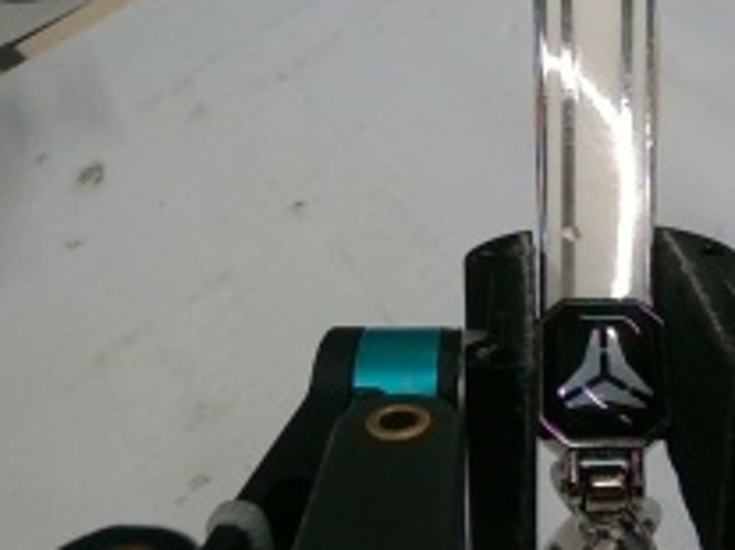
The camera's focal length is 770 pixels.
Between point column 672, row 424 and point column 363, row 168, the nearer to the camera turns out to be point column 672, row 424.
Measured from the camera, point column 292, row 136 is 17.5 in away.
Point column 395, row 108 and point column 672, row 424 are 13.8 in apart.
